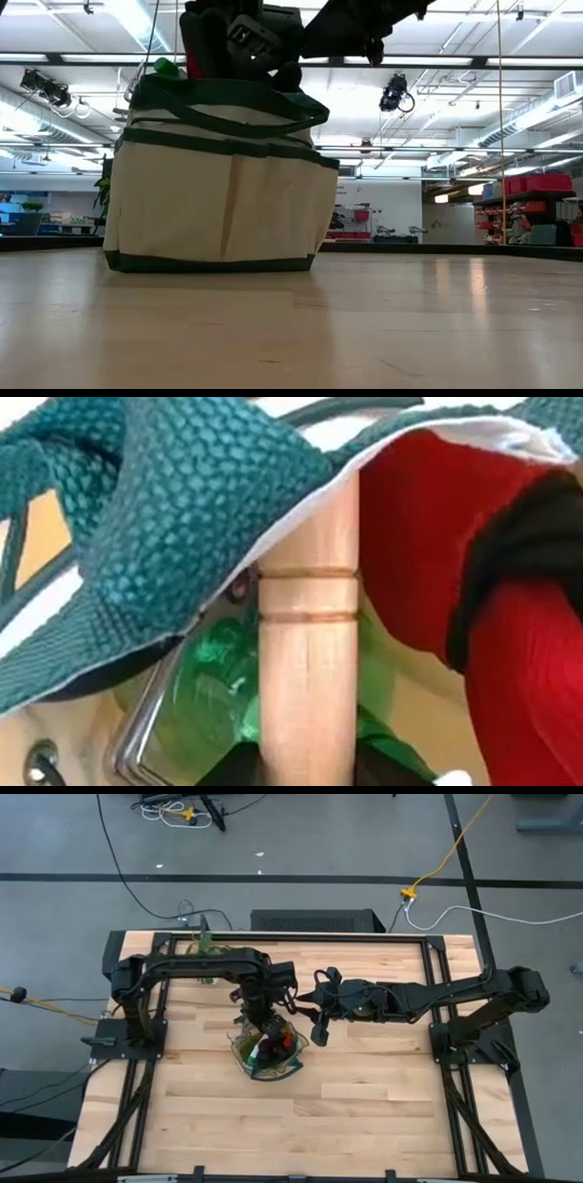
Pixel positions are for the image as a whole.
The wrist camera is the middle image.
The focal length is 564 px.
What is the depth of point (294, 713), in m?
0.096
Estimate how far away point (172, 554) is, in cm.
7.3
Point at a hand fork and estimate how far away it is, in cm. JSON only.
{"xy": [308, 689], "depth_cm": 9.5}
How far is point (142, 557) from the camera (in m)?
0.073
